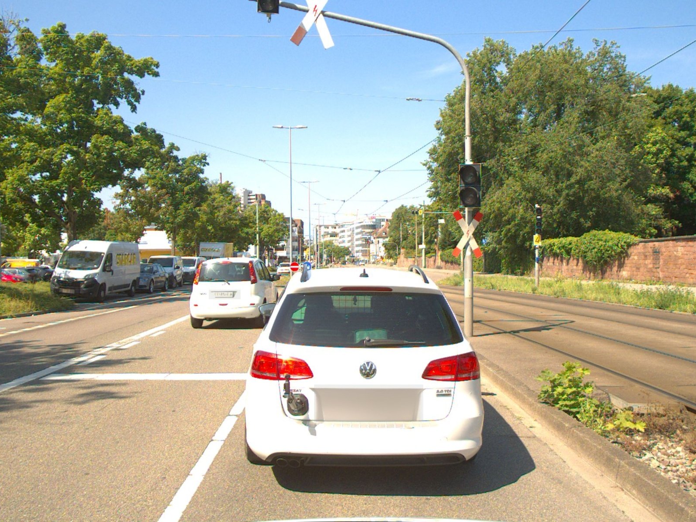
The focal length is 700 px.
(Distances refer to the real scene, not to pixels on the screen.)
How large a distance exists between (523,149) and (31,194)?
3494cm

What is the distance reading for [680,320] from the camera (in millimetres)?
15178

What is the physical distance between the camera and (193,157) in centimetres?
5522

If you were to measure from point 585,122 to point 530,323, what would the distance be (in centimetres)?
4377

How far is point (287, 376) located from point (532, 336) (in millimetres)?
9168

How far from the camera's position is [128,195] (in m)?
44.9

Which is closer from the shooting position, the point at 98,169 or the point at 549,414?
the point at 549,414

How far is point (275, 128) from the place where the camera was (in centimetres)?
4793

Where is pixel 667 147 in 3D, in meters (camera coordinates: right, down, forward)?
(34.40, -11.62, 75.34)

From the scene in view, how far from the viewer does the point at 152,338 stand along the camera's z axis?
13.6m

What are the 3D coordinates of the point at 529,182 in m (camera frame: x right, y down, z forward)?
(13.34, -5.51, 51.51)

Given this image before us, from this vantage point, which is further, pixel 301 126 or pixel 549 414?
pixel 301 126

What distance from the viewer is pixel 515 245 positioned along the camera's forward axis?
2116 inches

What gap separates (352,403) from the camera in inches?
179

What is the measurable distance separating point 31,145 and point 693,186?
71911 mm

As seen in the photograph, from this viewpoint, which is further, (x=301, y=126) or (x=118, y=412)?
(x=301, y=126)

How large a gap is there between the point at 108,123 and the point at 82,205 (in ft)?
13.9

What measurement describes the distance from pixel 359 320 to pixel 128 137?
109ft

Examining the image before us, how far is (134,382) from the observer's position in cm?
878

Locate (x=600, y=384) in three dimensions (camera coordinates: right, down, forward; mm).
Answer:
(2738, 1275, 7620)

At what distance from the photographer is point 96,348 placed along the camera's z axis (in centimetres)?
1217

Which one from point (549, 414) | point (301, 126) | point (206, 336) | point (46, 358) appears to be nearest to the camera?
point (549, 414)

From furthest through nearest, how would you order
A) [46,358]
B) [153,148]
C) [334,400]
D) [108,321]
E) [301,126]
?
1. [301,126]
2. [153,148]
3. [108,321]
4. [46,358]
5. [334,400]
